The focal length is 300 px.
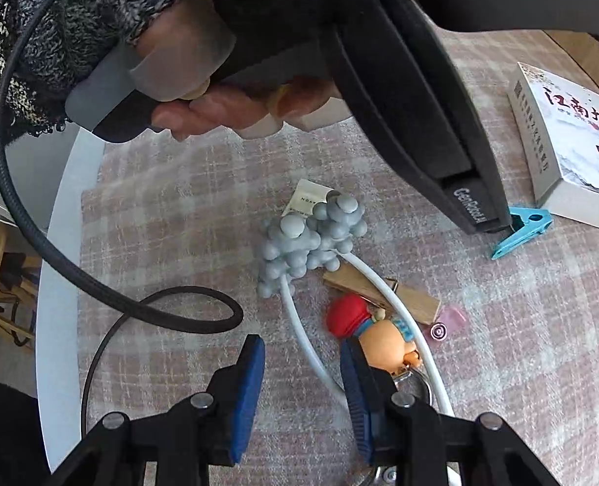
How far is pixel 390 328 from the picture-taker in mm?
124

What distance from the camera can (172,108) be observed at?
0.095m

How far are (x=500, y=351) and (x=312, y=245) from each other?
0.367ft

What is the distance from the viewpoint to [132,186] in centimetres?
21.5

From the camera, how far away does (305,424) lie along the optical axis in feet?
0.425

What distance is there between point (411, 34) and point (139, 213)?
0.702 feet

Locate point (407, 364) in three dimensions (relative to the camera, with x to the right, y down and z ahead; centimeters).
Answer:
(4.8, 5.3, 11.9)

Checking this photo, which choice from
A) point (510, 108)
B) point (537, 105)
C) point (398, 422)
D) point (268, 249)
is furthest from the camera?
point (510, 108)

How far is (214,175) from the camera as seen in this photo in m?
0.199

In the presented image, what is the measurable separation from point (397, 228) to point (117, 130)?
0.488 ft

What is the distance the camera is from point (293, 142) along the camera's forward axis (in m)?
0.197

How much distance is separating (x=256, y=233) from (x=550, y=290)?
0.177m

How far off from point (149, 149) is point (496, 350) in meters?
0.285

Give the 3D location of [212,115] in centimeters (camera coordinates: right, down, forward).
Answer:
(-3.0, -4.5, 9.8)

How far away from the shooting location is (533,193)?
15.0 centimetres

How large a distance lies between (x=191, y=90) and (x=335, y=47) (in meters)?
0.056

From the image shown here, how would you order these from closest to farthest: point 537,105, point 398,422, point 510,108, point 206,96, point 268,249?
1. point 398,422
2. point 206,96
3. point 268,249
4. point 537,105
5. point 510,108

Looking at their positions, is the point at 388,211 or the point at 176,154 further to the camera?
the point at 176,154

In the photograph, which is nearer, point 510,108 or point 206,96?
point 206,96

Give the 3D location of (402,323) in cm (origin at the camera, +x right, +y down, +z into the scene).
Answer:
(4.6, 3.5, 12.6)

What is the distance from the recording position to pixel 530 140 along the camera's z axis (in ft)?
0.494

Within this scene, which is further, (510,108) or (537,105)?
(510,108)

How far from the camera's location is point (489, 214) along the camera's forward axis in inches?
2.55
